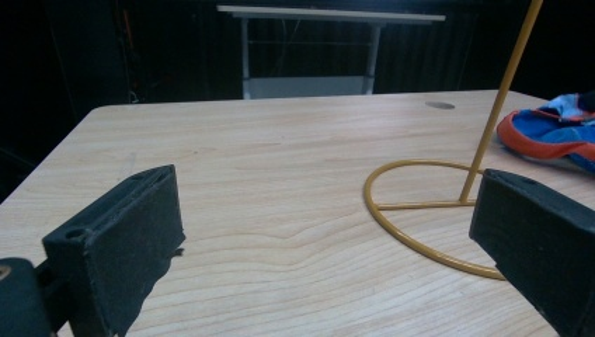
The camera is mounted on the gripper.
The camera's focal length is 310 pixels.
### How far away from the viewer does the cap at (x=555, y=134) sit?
13 inches

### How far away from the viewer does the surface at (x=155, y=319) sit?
6 inches

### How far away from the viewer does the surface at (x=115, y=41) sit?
44 inches

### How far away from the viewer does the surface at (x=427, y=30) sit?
86 inches

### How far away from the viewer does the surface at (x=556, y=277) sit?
3 inches

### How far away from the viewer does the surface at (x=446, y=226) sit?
9 inches

